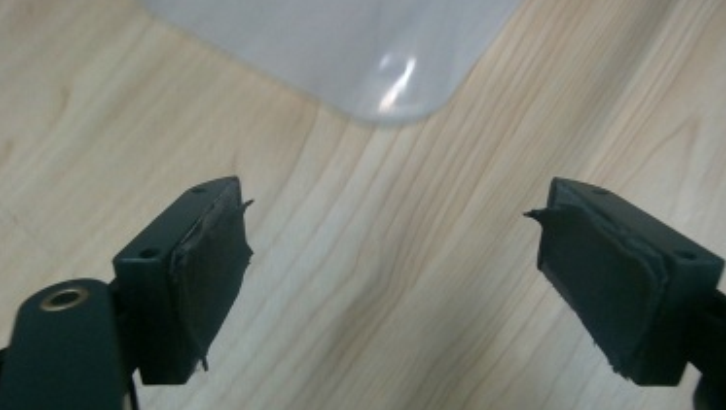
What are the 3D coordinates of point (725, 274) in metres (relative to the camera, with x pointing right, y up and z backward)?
(0.110, -0.021, -0.127)

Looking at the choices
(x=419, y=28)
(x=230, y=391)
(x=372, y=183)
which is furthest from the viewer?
(x=419, y=28)

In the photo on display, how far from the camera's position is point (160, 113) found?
0.588 ft

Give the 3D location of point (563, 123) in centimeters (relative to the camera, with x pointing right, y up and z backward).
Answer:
(7.3, 3.0, -15.4)

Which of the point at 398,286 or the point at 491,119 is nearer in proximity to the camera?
the point at 398,286

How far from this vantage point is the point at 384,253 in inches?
5.63

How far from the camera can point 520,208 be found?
0.470ft

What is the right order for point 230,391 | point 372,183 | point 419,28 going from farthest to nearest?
point 419,28, point 372,183, point 230,391

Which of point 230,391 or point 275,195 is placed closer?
point 230,391

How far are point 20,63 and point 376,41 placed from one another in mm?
174

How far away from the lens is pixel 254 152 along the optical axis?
166 mm

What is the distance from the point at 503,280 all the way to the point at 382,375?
48 millimetres

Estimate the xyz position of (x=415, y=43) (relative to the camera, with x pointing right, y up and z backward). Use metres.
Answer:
(0.022, 0.067, -0.177)

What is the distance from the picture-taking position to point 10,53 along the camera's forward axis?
208 mm

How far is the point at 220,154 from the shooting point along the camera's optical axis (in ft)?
0.547

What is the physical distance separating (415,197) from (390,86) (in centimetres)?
4.9

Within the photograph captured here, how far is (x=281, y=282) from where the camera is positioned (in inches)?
5.65

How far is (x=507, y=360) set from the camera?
125mm

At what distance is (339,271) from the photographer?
0.468 feet

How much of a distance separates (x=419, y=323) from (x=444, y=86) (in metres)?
0.091

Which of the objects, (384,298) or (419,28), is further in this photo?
(419,28)

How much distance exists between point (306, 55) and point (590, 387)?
0.525 feet

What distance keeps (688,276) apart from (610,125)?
10.1 cm
